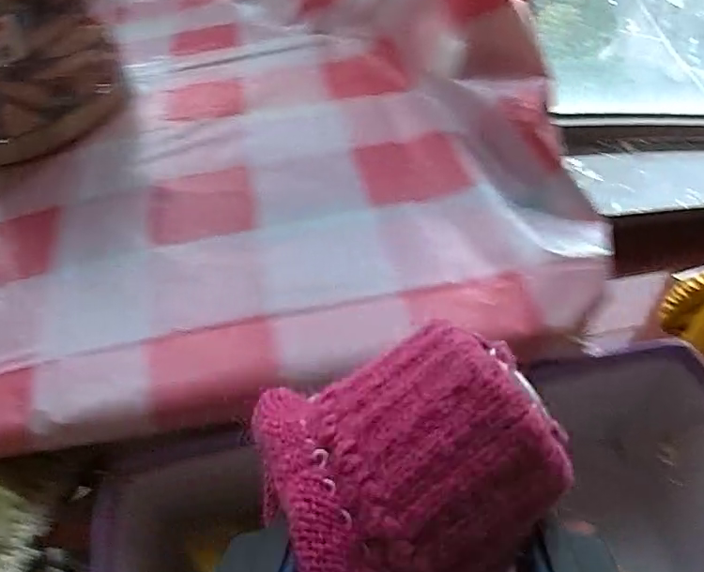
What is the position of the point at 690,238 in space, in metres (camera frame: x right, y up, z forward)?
(0.729, 0.118, 1.106)

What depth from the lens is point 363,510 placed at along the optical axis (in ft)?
0.301

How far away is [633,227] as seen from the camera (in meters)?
1.073

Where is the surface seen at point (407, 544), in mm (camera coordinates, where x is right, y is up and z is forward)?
(9, -42, 88)

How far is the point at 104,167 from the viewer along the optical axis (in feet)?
1.064

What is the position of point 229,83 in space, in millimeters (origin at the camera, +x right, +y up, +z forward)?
(-87, 141, 381)

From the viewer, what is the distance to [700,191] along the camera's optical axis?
1.113 m

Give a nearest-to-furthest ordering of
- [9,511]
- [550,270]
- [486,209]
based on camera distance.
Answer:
[9,511], [550,270], [486,209]

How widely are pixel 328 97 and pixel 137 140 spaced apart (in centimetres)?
12.5

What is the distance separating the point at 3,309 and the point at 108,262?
0.062 m

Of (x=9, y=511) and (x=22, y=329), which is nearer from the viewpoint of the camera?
(x=9, y=511)

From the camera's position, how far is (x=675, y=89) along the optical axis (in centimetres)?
120.9

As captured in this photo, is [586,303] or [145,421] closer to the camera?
[145,421]

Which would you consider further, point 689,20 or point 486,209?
point 689,20

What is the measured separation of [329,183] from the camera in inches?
11.97

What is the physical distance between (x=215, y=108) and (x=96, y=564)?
277 millimetres

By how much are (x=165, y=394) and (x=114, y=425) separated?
2.6 centimetres

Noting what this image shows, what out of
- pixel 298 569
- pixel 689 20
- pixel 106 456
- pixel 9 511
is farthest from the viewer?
pixel 689 20

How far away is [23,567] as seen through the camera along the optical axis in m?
0.187

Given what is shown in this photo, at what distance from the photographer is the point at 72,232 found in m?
0.288

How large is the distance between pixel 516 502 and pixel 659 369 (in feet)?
0.748

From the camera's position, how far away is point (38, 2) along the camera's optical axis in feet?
0.891

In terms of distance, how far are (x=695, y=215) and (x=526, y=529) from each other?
1233 mm
